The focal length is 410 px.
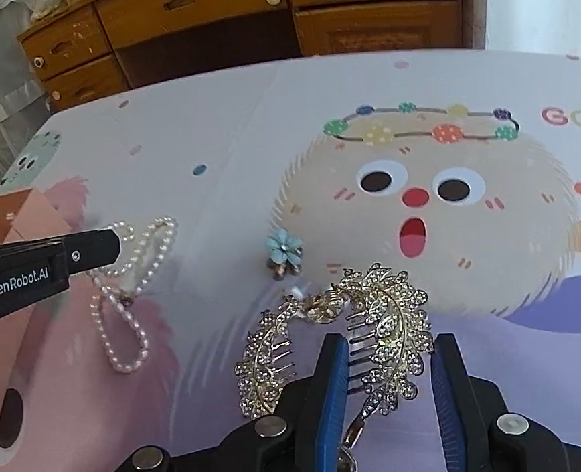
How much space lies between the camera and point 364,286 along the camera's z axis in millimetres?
141

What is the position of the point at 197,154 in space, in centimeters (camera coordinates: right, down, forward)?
(-7.3, -6.1, 30.5)

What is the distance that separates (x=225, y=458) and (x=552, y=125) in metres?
0.27

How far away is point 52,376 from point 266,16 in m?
0.81

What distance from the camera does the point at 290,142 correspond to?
28.2 centimetres

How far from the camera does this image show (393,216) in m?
0.22

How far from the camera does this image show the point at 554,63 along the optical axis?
0.27 m

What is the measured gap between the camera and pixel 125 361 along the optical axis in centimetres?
20.8

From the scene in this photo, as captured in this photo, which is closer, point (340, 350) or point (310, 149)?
point (340, 350)

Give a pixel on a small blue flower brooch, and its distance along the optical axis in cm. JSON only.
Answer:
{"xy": [286, 250], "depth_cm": 20.8}

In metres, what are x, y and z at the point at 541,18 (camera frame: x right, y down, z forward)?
(0.263, -0.251, 0.347)

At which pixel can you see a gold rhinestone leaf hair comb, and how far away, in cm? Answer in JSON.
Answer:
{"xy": [369, 330], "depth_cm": 13.1}

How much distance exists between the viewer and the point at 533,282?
6.59 inches

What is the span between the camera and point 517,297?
0.543ft

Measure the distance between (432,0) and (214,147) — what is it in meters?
0.63

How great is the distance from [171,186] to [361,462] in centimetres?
22.2

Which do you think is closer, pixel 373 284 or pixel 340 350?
pixel 340 350

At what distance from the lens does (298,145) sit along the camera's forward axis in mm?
277

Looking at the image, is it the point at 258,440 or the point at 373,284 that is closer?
the point at 258,440
